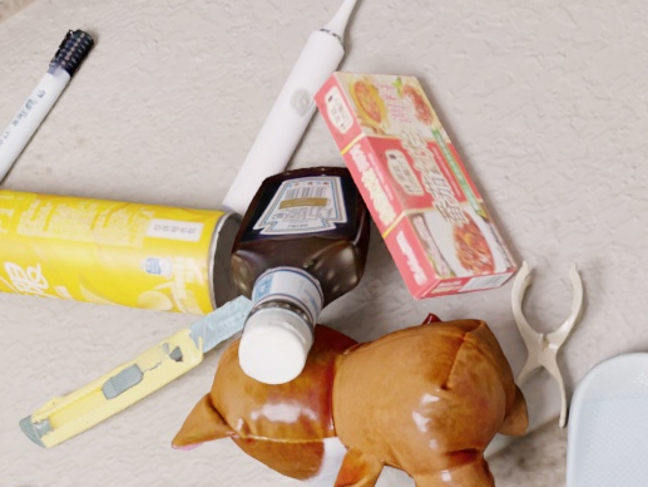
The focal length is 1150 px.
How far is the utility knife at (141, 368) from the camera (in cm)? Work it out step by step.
Edge pixels: (28, 438), (248, 315)
Real size across the line of sight ≈ 16.1 cm
Size in pixels = √((248 − 28)² + (438 − 315)²) = 252 px
Depth = focal length × real size ÷ size in pixels = 1150 × 16.1 ÷ 252 = 73.5 cm
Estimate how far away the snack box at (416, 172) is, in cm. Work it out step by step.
Edge pixels: (357, 74), (470, 292)
Real size across the line of sight ≈ 15.3 cm
Size in pixels = √((470 − 357)² + (292 − 74)²) = 246 px
Depth = focal length × real size ÷ size in pixels = 1150 × 15.3 ÷ 246 = 71.5 cm
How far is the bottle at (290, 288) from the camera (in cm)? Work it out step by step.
Edge pixels: (289, 170), (289, 382)
Real size across the line of sight ≈ 12.4 cm
Size in pixels = 382 − 170 = 212 px
Depth = focal length × real size ÷ size in pixels = 1150 × 12.4 ÷ 212 = 67.3 cm
